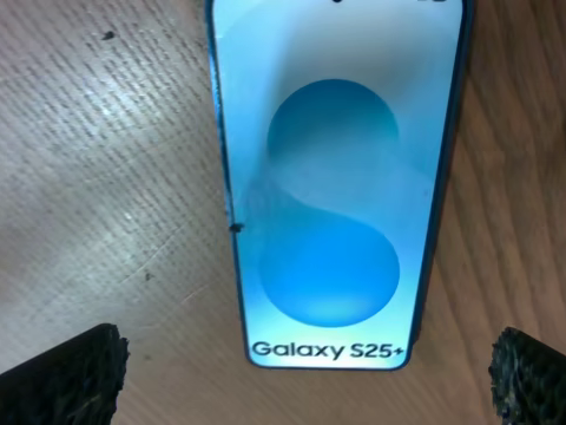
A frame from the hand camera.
1. How far forward along the gripper's axis does the phone @ (339, 70) sit relative to the gripper's fingertips? [cm] Roughly is fine. Say it as you would aloud.
Five centimetres
2. What left-right and up-down translation of the end effector aligns it with the phone @ (339, 70), leaving depth alone? [cm] Roughly is fine. Say it as you would aloud.
One centimetre right and six centimetres up
